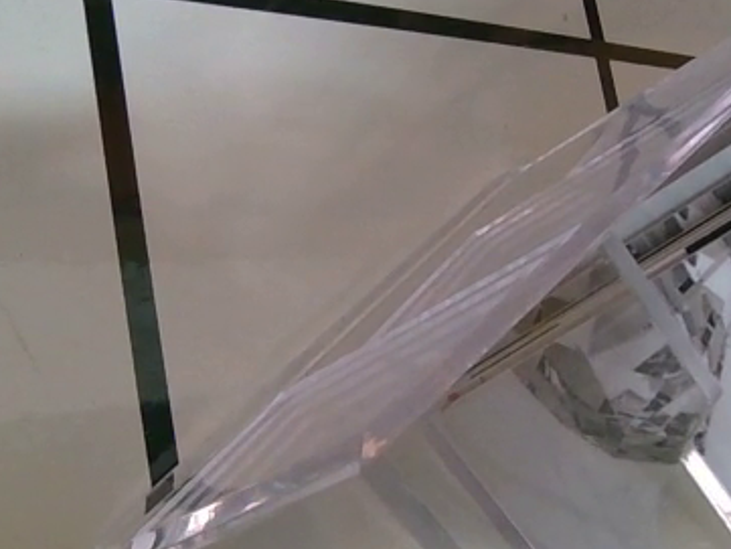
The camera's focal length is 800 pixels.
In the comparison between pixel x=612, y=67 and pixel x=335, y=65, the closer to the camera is pixel x=335, y=65.
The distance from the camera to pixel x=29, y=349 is 0.10 metres.
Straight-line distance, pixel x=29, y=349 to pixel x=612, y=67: 0.13 metres.
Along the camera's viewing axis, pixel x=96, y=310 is 0.11 metres out.
